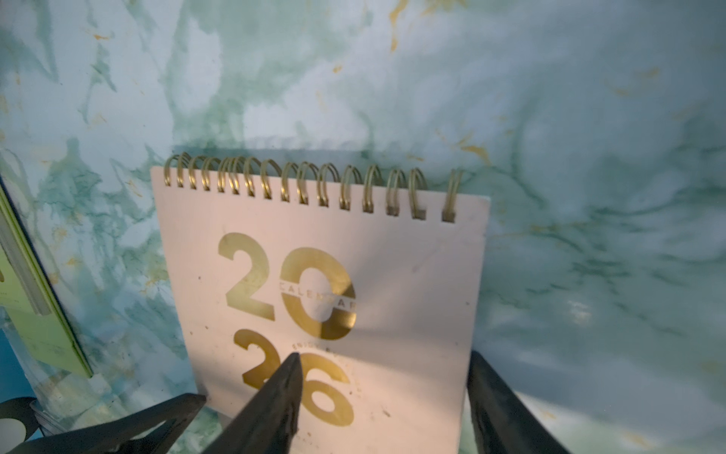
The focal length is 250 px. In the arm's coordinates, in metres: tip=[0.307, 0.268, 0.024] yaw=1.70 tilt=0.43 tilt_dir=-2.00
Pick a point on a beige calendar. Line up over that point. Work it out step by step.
Beige calendar: at (326, 263)
Where the gripper would land: (381, 360)
Offset right in the picture ≈ -0.023 m
Offset up in the picture ≈ 0.035 m
Picture right, in the arm's axes = (cos(yaw), sin(yaw)) = (cos(1.70), sin(1.70)) = (-0.129, 0.992)
Picture up, in the arm's axes = (-sin(yaw), cos(yaw)) = (-0.992, -0.129)
Move = offset right * picture right + offset up * picture up = -0.023 * (-0.129, 0.992) + 0.035 * (-0.992, -0.129) = (-0.032, -0.027) m
New position = tip + move = (0.307, 0.268) + (-0.032, -0.027) = (0.275, 0.241) m
Length of the move = sqrt((-0.032)^2 + (-0.027)^2) = 0.042 m
Lined up before the move (within 0.02 m)? 0.042 >= 0.02, so no
